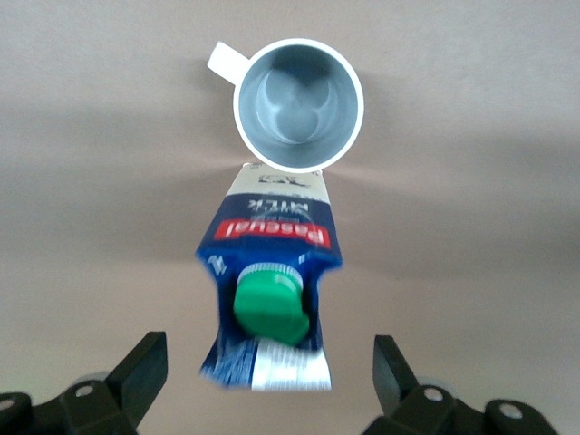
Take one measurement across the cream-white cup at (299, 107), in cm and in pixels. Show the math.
Real size ~ 8.1 cm
Edge pixels: (270, 44), (327, 165)
Apparent size = sqrt((327 - 270)**2 + (165 - 44)**2) = 134 px
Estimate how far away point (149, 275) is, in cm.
37.1
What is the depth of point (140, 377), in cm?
12.5
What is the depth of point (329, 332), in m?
0.40
